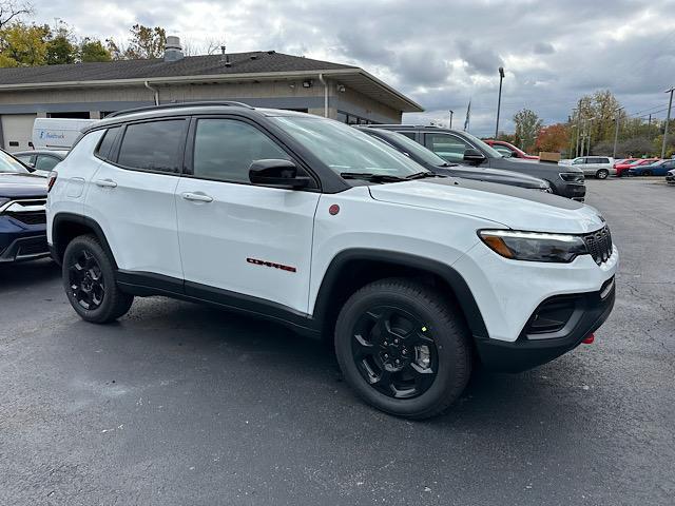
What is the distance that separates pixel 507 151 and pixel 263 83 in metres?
9.60

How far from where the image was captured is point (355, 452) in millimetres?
2594

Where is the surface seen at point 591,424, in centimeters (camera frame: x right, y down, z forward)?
(148, 100, 287)

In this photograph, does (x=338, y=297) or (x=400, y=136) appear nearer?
(x=338, y=297)

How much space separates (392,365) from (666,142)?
65668 mm

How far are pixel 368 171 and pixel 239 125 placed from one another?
0.96 m

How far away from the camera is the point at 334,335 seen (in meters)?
3.05

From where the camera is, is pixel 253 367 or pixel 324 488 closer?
pixel 324 488

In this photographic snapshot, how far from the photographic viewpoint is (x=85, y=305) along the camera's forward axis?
4430mm

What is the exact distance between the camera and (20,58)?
40812 mm

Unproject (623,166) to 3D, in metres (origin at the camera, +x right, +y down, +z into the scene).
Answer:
(22.16, -6.73, 37.97)

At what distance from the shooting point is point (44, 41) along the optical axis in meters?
42.4

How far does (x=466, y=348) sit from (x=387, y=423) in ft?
2.18

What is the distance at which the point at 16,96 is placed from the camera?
22.1 m

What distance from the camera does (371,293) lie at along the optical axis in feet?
9.25

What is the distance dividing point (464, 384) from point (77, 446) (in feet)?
6.94

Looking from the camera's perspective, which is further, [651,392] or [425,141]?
[425,141]

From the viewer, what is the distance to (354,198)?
2.85 m

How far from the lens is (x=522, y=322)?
2.44 metres

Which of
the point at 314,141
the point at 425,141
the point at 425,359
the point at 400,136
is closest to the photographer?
the point at 425,359

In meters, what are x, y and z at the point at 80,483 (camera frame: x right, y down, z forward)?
(-1.23, 1.10, 2.34)

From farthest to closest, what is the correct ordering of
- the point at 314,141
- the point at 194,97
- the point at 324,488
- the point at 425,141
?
the point at 194,97, the point at 425,141, the point at 314,141, the point at 324,488

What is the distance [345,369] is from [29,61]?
159 feet
